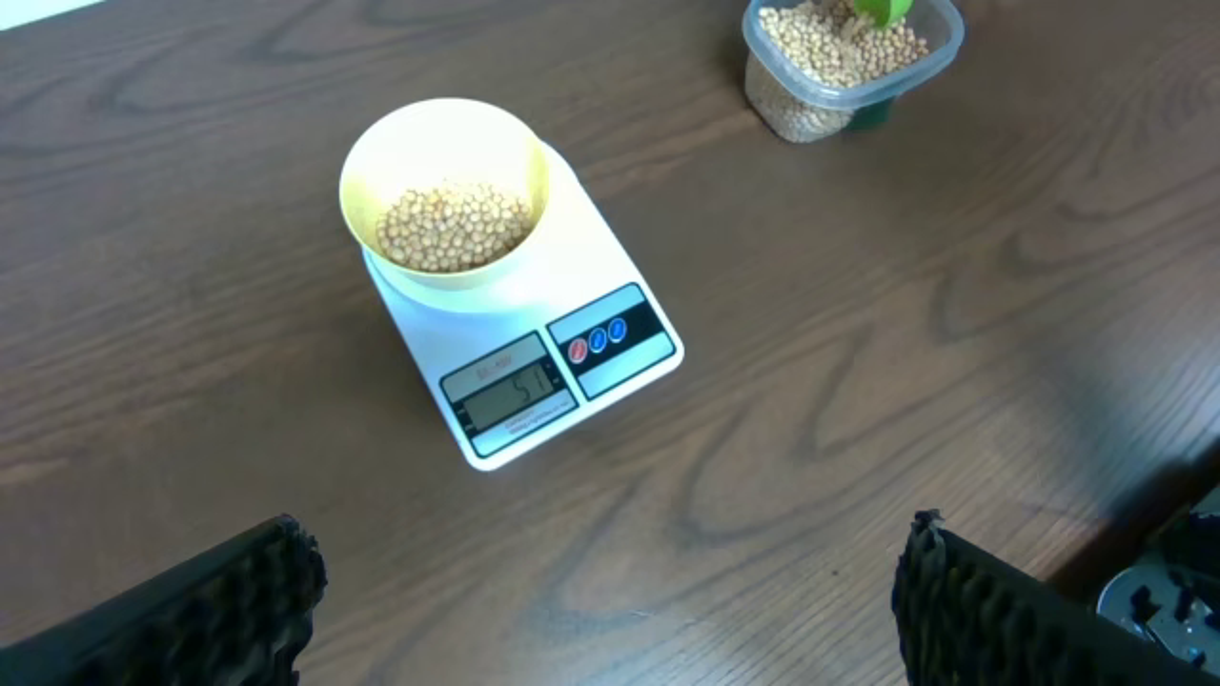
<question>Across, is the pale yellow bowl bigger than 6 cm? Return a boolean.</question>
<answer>true</answer>
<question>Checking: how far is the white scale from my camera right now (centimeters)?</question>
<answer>The camera is 38.1 cm from the white scale.</answer>
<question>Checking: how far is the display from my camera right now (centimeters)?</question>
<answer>37.4 cm from the camera.</answer>
